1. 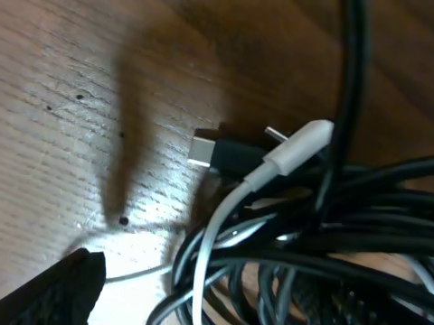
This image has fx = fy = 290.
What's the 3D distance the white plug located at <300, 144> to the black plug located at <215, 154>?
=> approx 3 centimetres
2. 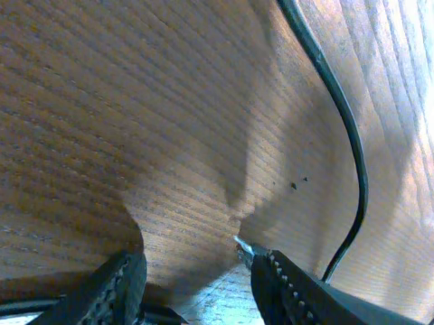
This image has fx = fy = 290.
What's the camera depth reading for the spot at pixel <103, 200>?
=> Looks like 8 centimetres.
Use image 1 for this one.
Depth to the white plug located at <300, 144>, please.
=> 8 centimetres.
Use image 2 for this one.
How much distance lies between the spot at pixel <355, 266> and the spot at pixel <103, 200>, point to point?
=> My estimate is 21 centimetres.
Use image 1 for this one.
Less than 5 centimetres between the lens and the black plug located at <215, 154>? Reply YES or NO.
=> NO.
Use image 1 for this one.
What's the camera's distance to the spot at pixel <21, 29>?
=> The spot at pixel <21, 29> sits about 8 centimetres away.
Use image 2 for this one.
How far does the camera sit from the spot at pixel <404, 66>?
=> 16 centimetres or so.
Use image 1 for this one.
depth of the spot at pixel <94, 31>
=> I'd estimate 8 centimetres.
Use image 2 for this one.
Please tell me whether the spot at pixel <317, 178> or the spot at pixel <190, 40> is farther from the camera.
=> The spot at pixel <317, 178>, I'd say.
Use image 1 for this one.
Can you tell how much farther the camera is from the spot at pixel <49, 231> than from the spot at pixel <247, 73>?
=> That's about 2 centimetres.
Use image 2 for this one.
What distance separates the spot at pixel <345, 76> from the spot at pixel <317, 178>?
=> It comes to 5 centimetres.
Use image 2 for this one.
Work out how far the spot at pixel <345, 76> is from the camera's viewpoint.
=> 13 centimetres, roughly.
